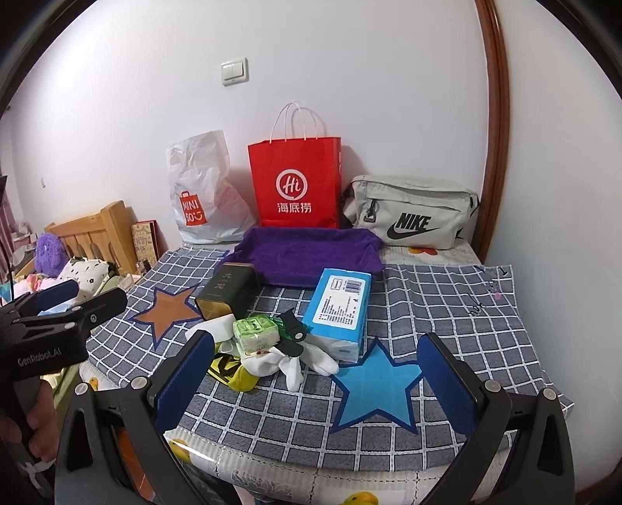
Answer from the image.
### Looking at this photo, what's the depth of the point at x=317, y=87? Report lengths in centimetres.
around 54.4 centimetres

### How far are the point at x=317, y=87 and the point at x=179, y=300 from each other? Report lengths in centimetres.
around 66.1 centimetres

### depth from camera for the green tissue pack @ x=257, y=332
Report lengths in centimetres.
around 30.3 centimetres

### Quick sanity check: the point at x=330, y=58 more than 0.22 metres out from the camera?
yes

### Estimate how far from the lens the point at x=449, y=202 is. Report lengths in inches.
around 21.7 inches

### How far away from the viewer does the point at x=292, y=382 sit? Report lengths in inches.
around 11.1 inches

